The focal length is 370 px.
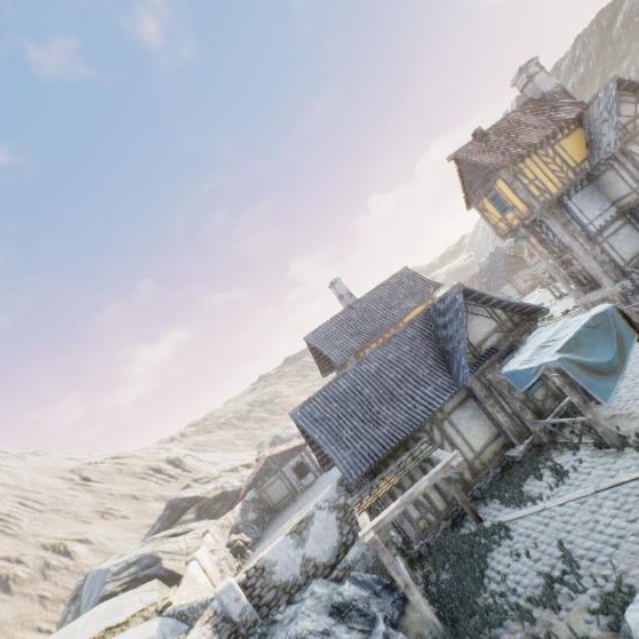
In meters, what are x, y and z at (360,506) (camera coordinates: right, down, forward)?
(1.20, 5.41, 10.34)

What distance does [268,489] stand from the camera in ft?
108

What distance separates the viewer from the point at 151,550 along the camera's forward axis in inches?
1020

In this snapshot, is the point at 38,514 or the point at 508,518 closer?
the point at 508,518

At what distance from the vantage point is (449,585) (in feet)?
31.2

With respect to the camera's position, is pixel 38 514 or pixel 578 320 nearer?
pixel 578 320

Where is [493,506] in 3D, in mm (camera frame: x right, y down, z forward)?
(5697, 6149, 11602)

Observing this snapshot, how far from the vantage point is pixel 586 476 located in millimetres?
9887

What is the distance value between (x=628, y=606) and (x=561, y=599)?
1.31m

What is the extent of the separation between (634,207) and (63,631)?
38.0m

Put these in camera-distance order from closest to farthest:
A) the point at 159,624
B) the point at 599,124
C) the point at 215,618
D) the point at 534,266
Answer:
the point at 215,618
the point at 159,624
the point at 599,124
the point at 534,266

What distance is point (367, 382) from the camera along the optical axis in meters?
14.7

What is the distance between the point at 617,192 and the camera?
1993cm

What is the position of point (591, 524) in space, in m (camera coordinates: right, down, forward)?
(6.51, 4.90, 8.37)

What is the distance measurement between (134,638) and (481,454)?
14.5 meters

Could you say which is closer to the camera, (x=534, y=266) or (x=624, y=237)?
(x=624, y=237)

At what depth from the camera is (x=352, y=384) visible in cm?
1478

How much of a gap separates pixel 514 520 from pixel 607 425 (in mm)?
3807

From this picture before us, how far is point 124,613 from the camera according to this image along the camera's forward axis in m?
19.7

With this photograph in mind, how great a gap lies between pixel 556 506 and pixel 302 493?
26.8m

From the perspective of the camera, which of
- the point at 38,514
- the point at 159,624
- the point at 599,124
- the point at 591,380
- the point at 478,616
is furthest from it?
the point at 38,514

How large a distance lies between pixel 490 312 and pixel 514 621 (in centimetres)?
1029

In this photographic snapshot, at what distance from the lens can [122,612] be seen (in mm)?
19909
